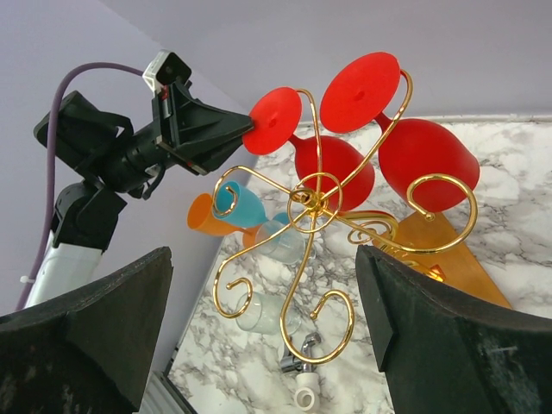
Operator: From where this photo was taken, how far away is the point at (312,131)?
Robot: about 831 millimetres
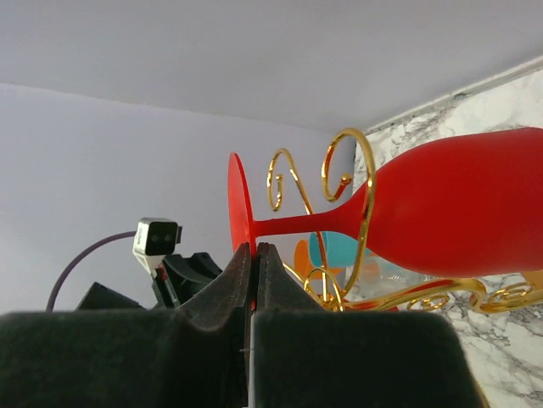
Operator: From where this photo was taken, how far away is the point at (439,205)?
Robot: about 138 millimetres
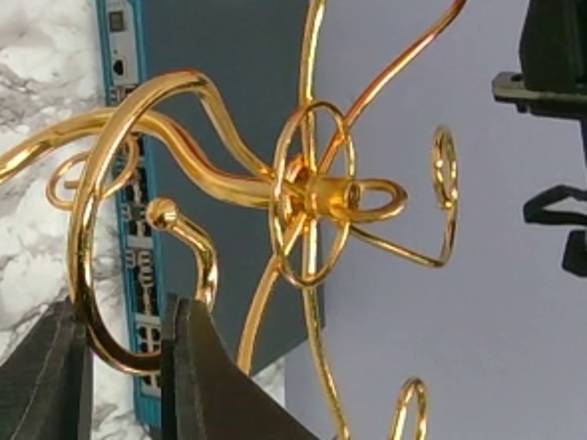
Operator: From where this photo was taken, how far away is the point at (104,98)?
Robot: about 625 millimetres
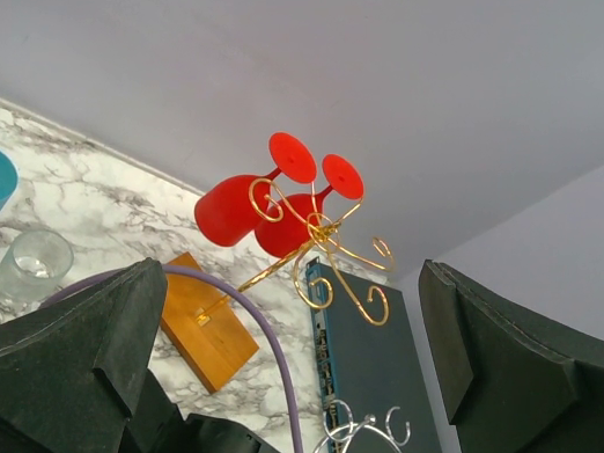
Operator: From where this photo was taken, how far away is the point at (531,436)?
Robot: about 80 millimetres
